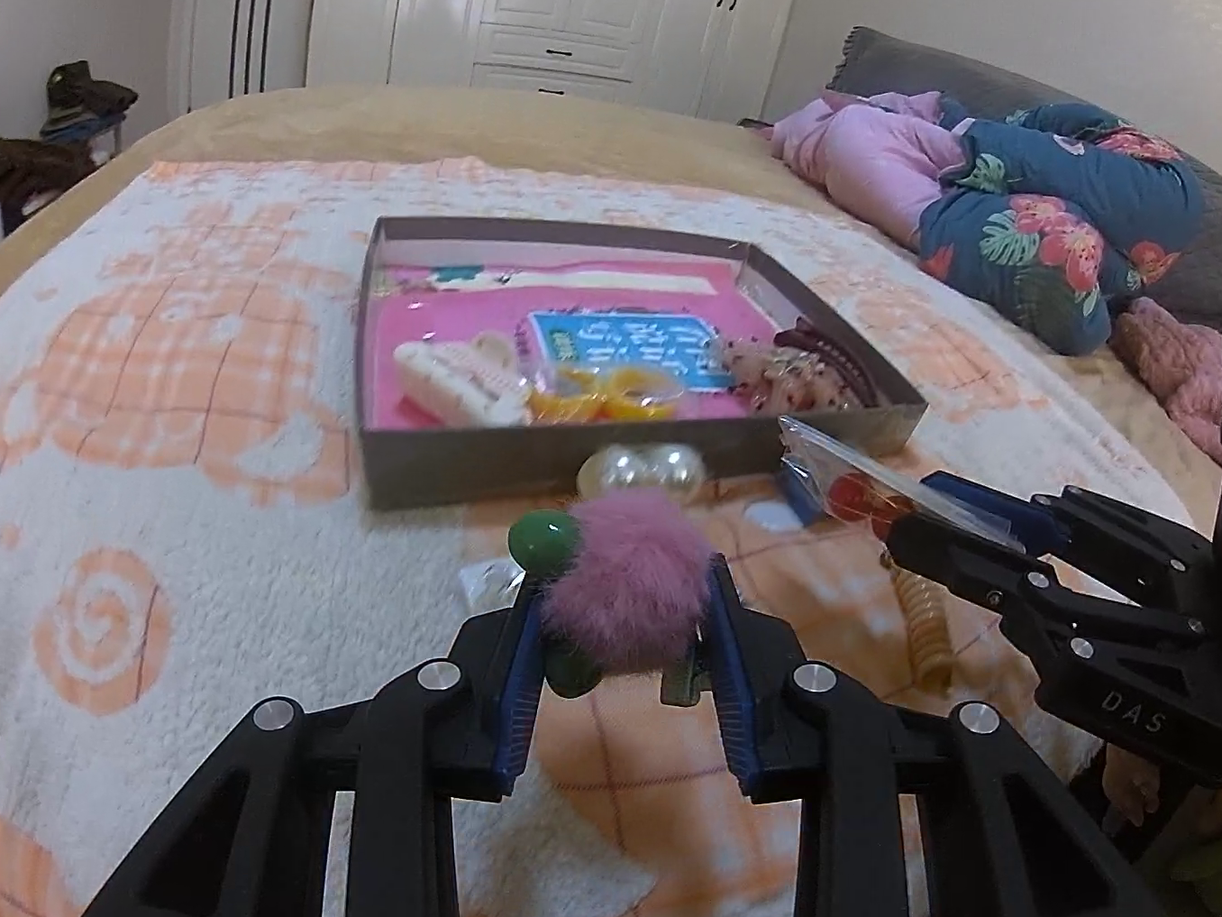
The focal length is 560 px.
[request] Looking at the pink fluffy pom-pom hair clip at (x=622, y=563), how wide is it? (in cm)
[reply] 3.2
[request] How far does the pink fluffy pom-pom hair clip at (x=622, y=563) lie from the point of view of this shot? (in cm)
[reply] 9.4
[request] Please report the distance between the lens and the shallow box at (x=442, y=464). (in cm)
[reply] 19.6
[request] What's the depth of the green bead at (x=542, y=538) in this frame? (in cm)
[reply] 9.9
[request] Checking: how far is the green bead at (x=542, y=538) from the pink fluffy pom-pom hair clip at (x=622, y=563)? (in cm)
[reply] 1.6
